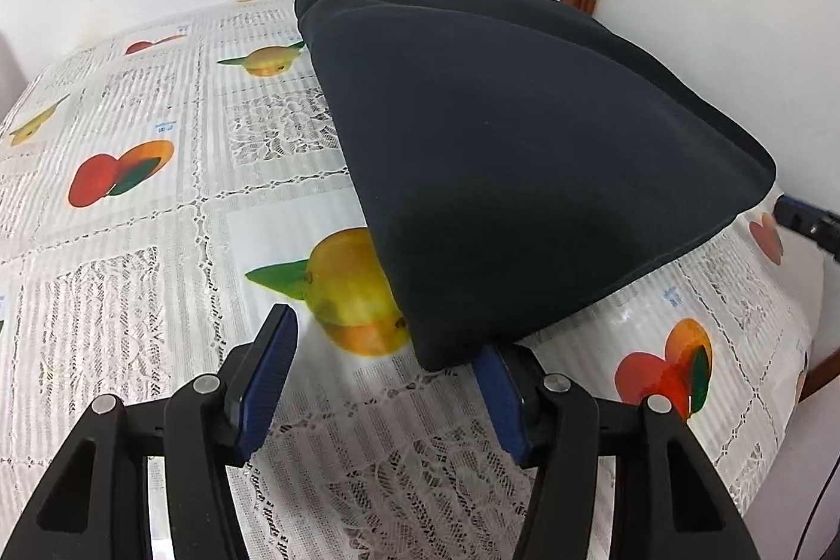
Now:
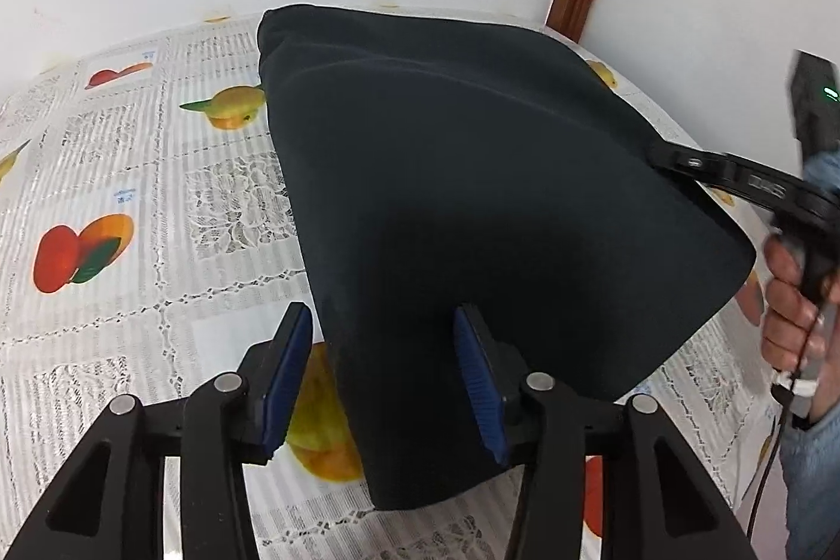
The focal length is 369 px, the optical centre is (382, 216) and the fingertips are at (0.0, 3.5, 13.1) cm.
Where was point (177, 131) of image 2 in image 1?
[216, 79]
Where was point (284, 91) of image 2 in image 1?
[326, 30]
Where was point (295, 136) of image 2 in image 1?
[336, 69]
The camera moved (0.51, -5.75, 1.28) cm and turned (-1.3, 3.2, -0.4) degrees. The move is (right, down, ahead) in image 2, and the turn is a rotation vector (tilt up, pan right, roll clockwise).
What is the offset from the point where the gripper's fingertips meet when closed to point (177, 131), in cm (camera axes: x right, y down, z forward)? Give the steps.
In image 1: (216, 79)
Lens distortion: too large to triangulate
Depth ≈ 25.2 cm
Right of the camera ≈ -16.1 cm
Down from the camera ≈ -6.7 cm
From the fingertips = (right, down, depth) - fingertips = (-16.1, -6.7, 25.2) - (0.0, 3.5, 13.1) = (-16.1, -10.2, 12.1) cm
Between the fingers? no
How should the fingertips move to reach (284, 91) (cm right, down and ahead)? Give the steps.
In image 1: (326, 30)
Lens distortion: too large to triangulate
Depth ≈ 20.4 cm
Right of the camera ≈ -5.8 cm
Down from the camera ≈ -7.4 cm
From the fingertips = (right, down, depth) - fingertips = (-5.8, -7.4, 20.4) - (0.0, 3.5, 13.1) = (-5.8, -10.9, 7.3) cm
Between the fingers? no
